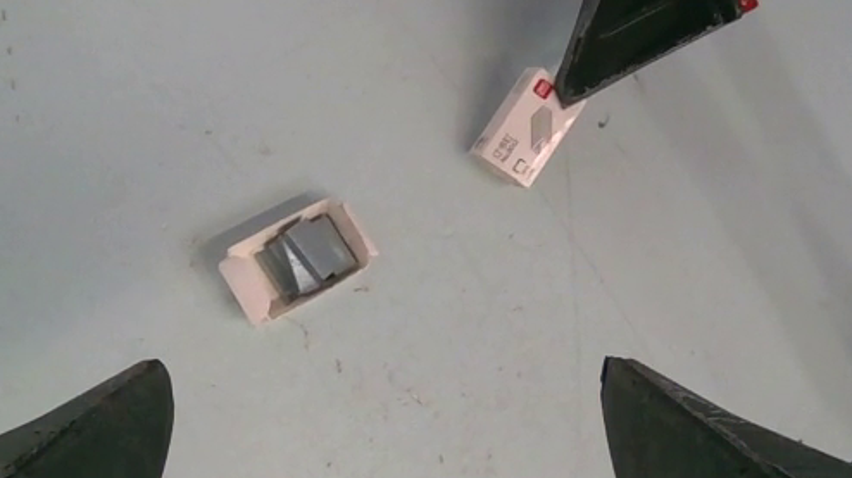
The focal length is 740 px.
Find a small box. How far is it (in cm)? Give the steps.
Location: (528, 126)
Endpoints: (496, 173), (555, 90)
Span in pixels = sqrt((555 - 496)^2 + (173 - 90)^2) = 102 px
Real span ≈ 5.1 cm
Depth = focal length * real span / span in pixels = 740 * 5.1 / 102 = 37.0 cm
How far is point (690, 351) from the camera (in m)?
0.411
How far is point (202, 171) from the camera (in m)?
0.324
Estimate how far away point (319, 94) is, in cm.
35.8
